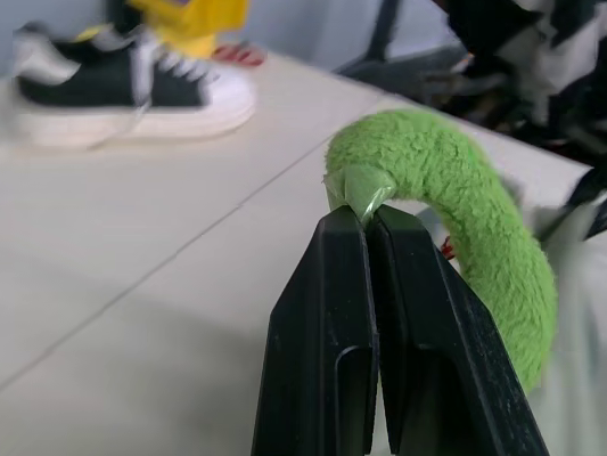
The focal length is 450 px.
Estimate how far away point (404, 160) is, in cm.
10.7
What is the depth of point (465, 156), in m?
0.12
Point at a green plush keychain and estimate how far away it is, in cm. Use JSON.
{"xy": [404, 155], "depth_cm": 10.7}
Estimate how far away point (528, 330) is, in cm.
9.8
